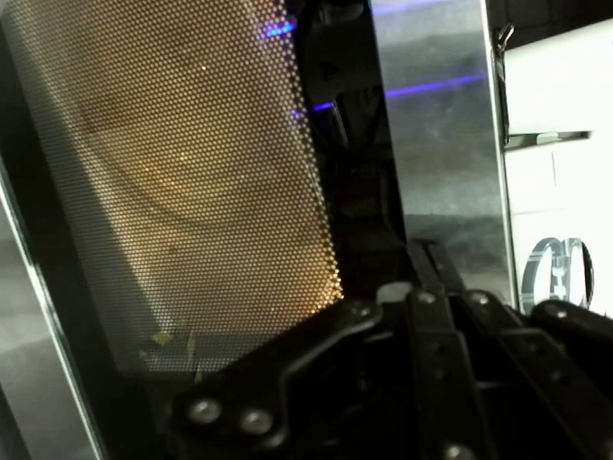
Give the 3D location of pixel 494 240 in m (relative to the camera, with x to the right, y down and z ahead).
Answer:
(0.066, 0.004, 0.160)

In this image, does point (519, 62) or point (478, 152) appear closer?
point (478, 152)

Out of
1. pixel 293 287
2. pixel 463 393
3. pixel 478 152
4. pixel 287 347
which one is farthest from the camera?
pixel 293 287

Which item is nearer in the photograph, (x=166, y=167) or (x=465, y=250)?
(x=465, y=250)

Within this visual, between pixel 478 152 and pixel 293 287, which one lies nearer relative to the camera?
pixel 478 152

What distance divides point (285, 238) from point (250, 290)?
3.0 cm

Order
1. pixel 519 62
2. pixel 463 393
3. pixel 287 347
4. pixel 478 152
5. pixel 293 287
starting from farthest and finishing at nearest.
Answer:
pixel 519 62 > pixel 293 287 > pixel 478 152 > pixel 287 347 > pixel 463 393

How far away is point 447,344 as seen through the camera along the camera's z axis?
3.81 inches

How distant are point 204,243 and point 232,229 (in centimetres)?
1.6

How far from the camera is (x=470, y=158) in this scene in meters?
0.157

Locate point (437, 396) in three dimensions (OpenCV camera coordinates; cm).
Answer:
(2.3, 2.9, 8.0)

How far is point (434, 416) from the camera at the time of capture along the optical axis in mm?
74

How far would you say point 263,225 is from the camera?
0.198 meters

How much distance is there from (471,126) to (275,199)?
0.082m

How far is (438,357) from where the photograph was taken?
9.3cm

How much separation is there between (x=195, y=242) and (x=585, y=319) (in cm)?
15.6

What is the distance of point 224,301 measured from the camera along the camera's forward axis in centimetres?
21.4

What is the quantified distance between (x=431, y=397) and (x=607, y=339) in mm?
53

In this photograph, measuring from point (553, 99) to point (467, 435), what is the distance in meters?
0.274

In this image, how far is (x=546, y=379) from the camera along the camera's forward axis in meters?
0.085

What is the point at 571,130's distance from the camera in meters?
0.299

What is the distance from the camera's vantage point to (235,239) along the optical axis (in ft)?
0.670

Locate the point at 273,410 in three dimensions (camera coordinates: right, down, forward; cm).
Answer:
(-0.6, 3.4, 8.9)
